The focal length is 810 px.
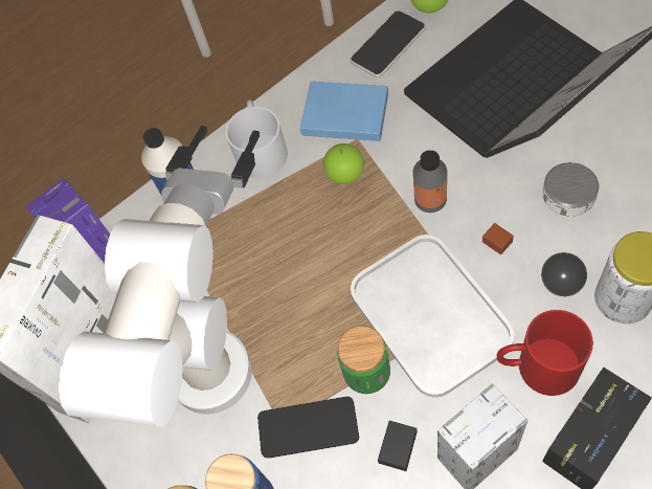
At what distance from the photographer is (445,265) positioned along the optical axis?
128.4 cm

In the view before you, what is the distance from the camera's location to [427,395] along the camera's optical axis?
1190 millimetres

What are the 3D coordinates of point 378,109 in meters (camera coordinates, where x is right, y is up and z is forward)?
(0.092, 0.236, 1.417)

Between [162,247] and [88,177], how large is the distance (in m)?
1.393

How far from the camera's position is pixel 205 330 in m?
1.038

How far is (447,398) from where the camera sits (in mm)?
1192

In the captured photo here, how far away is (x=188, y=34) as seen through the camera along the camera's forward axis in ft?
8.150

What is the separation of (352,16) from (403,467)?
1.641 meters

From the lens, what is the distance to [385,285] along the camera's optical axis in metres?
1.281

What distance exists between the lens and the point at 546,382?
3.705 ft

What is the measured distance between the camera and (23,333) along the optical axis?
3.349 feet

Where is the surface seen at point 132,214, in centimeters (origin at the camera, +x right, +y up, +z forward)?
(-33.5, 5.3, 140.8)

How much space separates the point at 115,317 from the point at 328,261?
0.452 metres

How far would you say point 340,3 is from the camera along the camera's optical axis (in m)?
2.466

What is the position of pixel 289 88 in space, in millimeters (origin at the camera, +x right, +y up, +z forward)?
(-67, 287, 1493)

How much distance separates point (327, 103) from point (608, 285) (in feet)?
1.907

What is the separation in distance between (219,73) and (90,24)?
1.606 ft

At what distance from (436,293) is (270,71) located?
4.264ft
